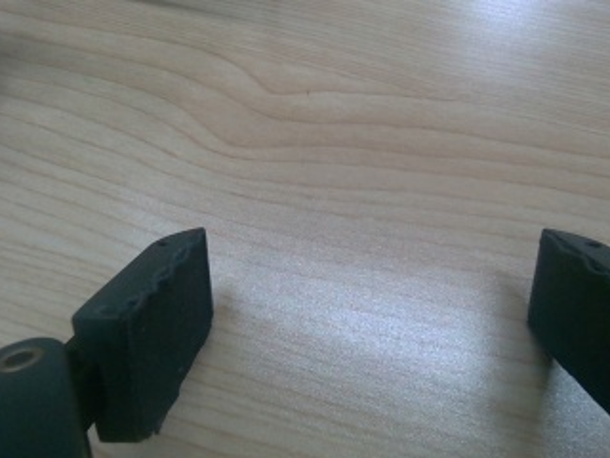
The depth at the surface at column 475, row 388 is 9.5 centimetres.
A string stretched from the surface at column 517, row 327 to the surface at column 475, row 388 would measure 2.0 centimetres.
The depth of the surface at column 517, row 327 is 10.1 centimetres.
In this image, the depth of the surface at column 201, row 35 is roughly 15.9 centimetres.
The surface at column 439, row 168 is at a depth of 12.4 centimetres.
Of the surface at column 121, row 415 and the surface at column 479, row 365, the one nearer the lens is the surface at column 121, row 415.
The camera is separated from the surface at column 140, row 289 by 6.8 centimetres.
